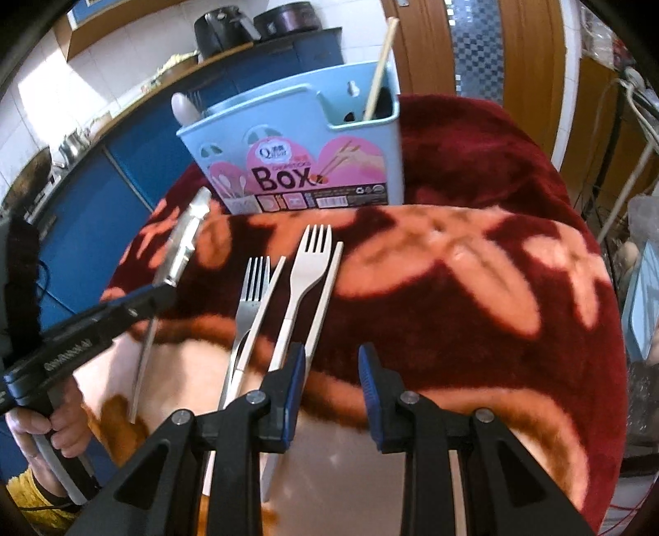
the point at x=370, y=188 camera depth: 19 centimetres
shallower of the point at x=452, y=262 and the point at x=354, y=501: The point at x=354, y=501
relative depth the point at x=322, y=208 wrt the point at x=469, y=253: 7 centimetres
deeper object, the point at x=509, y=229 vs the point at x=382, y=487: The point at x=509, y=229
